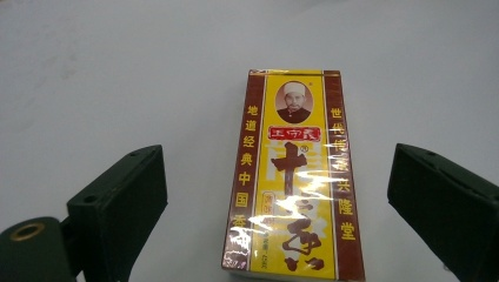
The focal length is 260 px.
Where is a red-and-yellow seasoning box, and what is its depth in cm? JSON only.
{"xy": [293, 236], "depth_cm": 11.0}
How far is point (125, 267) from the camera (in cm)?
6.8
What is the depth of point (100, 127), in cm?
18.1
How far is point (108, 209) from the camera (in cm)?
6.1
